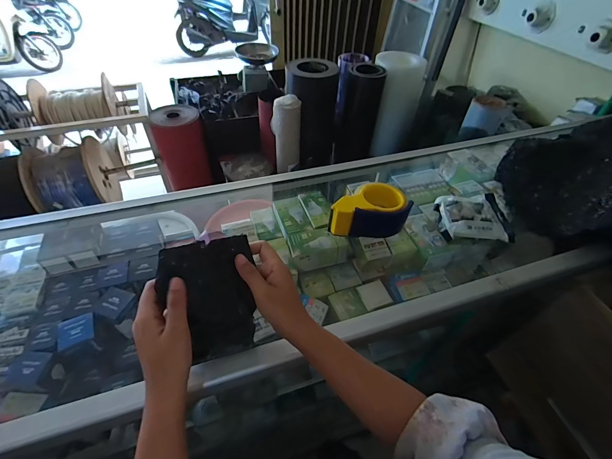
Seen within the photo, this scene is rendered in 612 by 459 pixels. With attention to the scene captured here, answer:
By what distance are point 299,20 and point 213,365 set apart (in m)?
2.510

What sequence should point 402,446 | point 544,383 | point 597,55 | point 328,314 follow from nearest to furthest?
1. point 402,446
2. point 328,314
3. point 544,383
4. point 597,55

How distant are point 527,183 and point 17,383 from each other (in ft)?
3.280

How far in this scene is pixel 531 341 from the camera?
0.671 meters

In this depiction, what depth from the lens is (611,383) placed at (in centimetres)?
54.6

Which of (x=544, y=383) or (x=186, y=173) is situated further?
(x=186, y=173)

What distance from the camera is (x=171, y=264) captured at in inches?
12.27

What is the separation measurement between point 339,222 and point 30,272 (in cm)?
58.5

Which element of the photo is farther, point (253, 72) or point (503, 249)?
point (253, 72)

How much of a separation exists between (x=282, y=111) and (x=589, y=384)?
1.260 metres

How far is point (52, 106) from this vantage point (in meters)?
1.255

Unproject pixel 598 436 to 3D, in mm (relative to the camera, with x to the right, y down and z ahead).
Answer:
(561, 397, 605)

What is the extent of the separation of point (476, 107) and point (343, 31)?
167.7cm

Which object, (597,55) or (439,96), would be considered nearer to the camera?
(597,55)

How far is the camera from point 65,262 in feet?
1.825

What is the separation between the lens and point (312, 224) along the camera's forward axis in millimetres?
675

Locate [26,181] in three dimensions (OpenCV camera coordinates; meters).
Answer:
(-1.115, -0.192, 1.182)

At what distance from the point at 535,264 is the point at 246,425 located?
2.500 feet

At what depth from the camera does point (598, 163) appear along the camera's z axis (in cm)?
65.3

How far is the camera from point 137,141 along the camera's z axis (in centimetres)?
188.7

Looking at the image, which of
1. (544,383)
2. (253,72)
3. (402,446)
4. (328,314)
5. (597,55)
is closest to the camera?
(402,446)

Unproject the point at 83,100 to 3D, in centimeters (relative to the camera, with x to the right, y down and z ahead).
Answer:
(-97.5, -56.6, 130.4)

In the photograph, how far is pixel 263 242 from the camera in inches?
14.41
